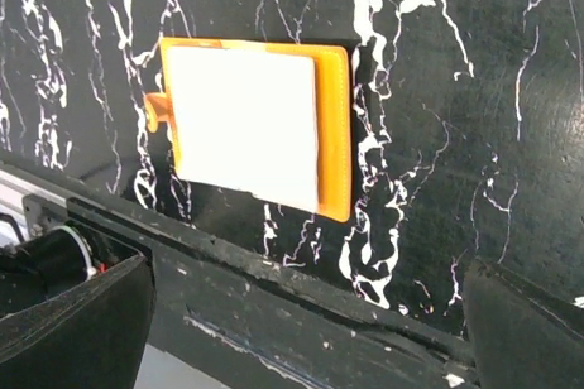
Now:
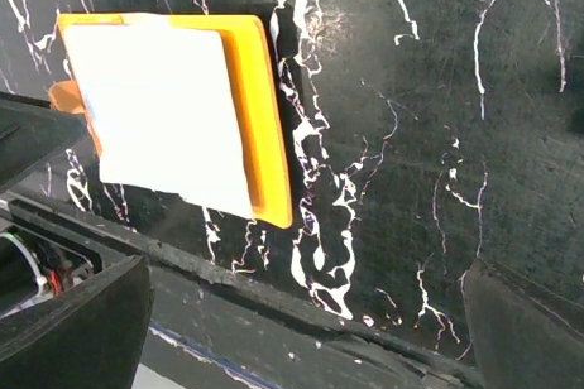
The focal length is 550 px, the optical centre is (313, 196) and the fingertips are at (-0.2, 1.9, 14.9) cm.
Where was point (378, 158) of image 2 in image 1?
[429, 169]
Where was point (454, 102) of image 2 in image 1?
[496, 126]
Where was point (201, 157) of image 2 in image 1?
[276, 160]
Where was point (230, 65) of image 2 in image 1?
[317, 84]
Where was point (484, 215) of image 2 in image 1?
[513, 217]
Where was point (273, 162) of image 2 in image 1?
[340, 167]
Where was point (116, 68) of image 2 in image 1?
[212, 83]
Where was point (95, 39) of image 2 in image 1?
[195, 58]
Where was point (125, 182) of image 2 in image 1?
[199, 180]
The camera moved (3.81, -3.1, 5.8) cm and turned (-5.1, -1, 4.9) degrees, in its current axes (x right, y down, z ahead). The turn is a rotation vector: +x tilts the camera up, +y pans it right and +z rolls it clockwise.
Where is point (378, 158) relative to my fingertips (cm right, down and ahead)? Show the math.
In image 1: (429, 169)
Lens distortion: small
With the camera's turn undone = (429, 169) rotated by (5.1, 1, -4.9) degrees = (435, 109)
Shift in x = 435 - 378 = 57 px
Pixels from centre = 435 - 313 = 122 px
Depth = (focal length * move right - pixels from centre * move ahead) / shift = (550 * 3.81 - 122 * 5.8) / 57 = (2095.5 - 707.6) / 57 = 1387.9 / 57 = 24.3 cm
Right of the camera = (x - centre x) * depth / focal length = (378 - 313) * 24.3 / 550 = 2.9 cm
Down from the camera = (y - centre y) * depth / focal length = (158 - 196) * 24.3 / 550 = -1.7 cm
From the fingertips = (right, down, depth) - fingertips = (2.9, -1.7, 24.3) - (-0.2, 1.9, 14.9) = (3.1, -3.6, 9.4) cm
Between the fingers? no
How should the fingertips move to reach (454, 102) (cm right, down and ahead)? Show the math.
In image 1: (496, 126)
Lens distortion: small
With the camera's turn undone = (496, 126) rotated by (5.1, 1, -4.9) degrees = (501, 59)
Shift in x = 501 - 454 = 47 px
Pixels from centre = 501 - 313 = 188 px
Depth = (focal length * move right - pixels from centre * move ahead) / shift = (550 * 3.81 - 188 * 5.8) / 47 = (2095.5 - 1090.4) / 47 = 1005.1 / 47 = 21.4 cm
Right of the camera = (x - centre x) * depth / focal length = (454 - 313) * 21.4 / 550 = 5.5 cm
Down from the camera = (y - centre y) * depth / focal length = (102 - 196) * 21.4 / 550 = -3.7 cm
From the fingertips = (right, down, depth) - fingertips = (5.5, -3.7, 21.4) - (-0.2, 1.9, 14.9) = (5.7, -5.6, 6.5) cm
Between the fingers? no
